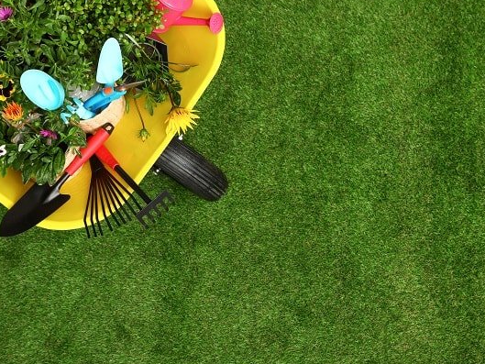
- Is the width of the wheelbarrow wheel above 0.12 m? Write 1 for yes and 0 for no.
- 0
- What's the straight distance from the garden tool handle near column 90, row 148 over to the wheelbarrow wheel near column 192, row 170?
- 0.5 m
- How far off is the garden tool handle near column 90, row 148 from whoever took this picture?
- 1.6 m
